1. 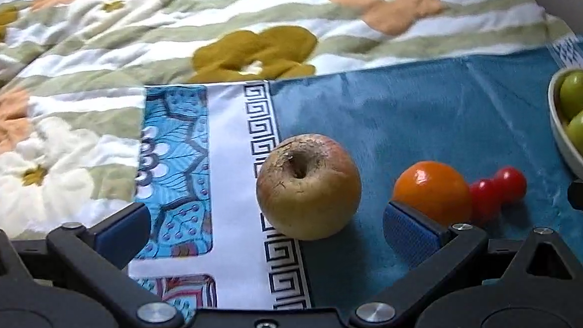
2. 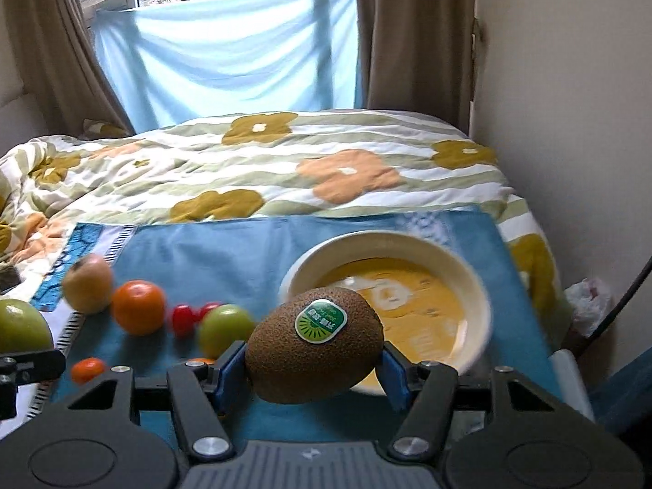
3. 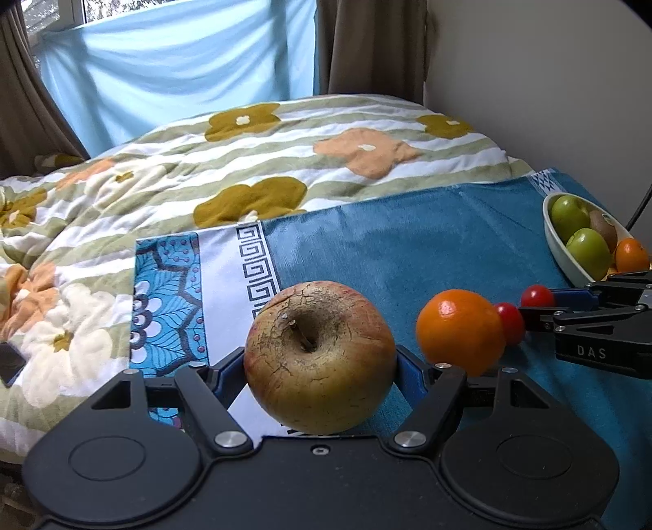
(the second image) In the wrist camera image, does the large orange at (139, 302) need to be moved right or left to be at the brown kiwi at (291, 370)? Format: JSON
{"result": "right"}
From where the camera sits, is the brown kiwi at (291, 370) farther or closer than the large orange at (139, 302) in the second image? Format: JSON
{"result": "closer"}
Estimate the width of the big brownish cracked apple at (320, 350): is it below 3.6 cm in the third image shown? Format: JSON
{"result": false}
